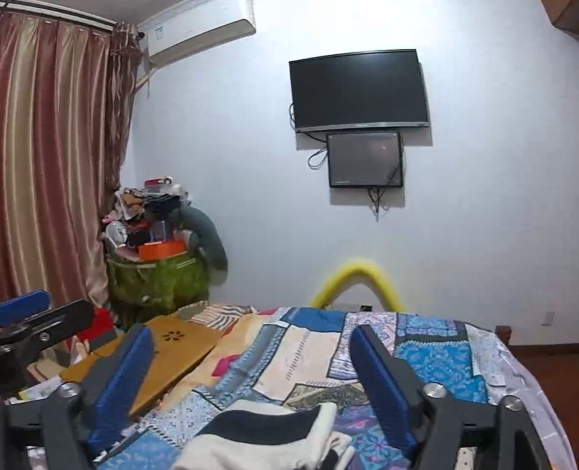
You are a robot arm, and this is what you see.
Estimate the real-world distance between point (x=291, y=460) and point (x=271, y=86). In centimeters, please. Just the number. 181.7
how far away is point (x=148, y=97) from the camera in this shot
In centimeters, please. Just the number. 200.9
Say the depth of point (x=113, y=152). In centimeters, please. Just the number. 188.8
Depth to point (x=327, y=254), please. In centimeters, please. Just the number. 172.6
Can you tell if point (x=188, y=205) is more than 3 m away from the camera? Nope.
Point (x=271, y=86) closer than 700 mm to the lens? Nope.
